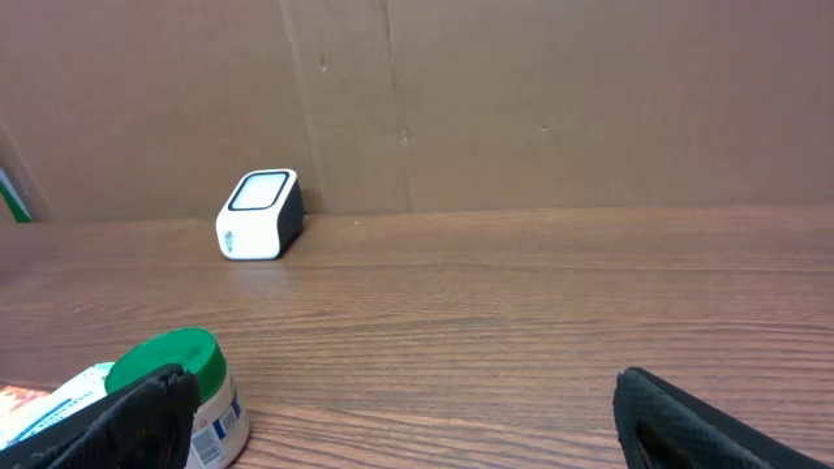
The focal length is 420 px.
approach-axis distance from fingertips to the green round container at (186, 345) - 148 mm
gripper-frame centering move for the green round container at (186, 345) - left by 150 mm, down by 112 mm
